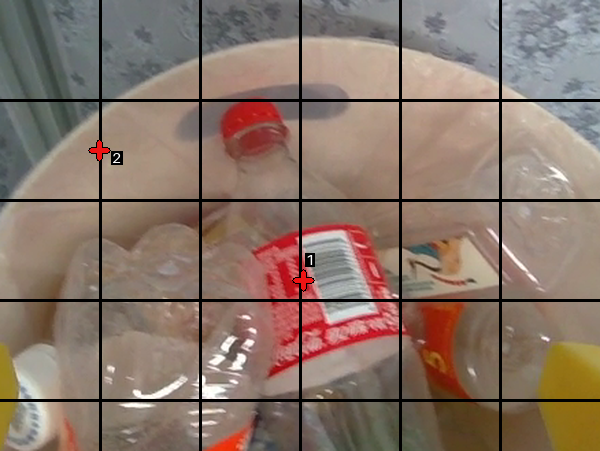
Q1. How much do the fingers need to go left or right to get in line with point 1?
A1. 10 mm right

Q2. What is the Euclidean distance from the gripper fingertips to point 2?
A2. 152 mm

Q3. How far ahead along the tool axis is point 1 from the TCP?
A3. 88 mm

